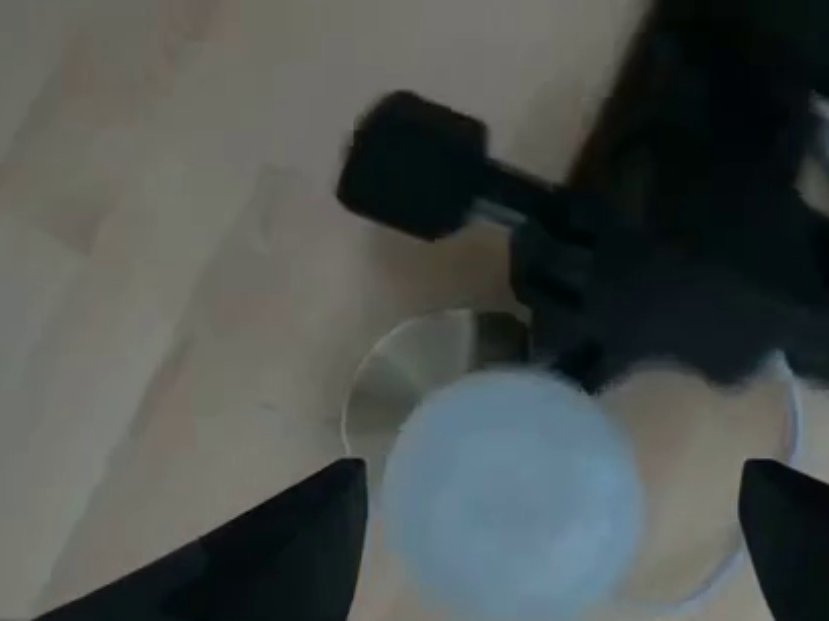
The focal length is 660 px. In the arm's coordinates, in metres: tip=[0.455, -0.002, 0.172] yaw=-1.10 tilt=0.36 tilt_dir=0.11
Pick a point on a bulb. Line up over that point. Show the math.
Bulb: pixel (515, 510)
Spot straight below the gripper: (459, 402)
Offset right in the image: about -0.001 m
Offset up in the image: about -0.013 m
Image right, in the arm's axes = (cos(yaw), sin(yaw)) = (cos(-1.10), sin(-1.10)) = (0.454, -0.891)
Image up, in the arm's axes = (-sin(yaw), cos(yaw)) = (0.891, 0.454)
Move = offset right * image right + offset up * image up = -0.001 * (0.454, -0.891) + (-0.013) * (0.891, 0.454) = (-0.012, -0.005) m
Goal = tip + move = (0.455, -0.002) + (-0.012, -0.005) = (0.443, -0.007) m
Length of the move = sqrt((-0.012)^2 + (-0.005)^2) = 0.013 m
Already lined up (within 0.02 m)? 0.013 < 0.02, so yes
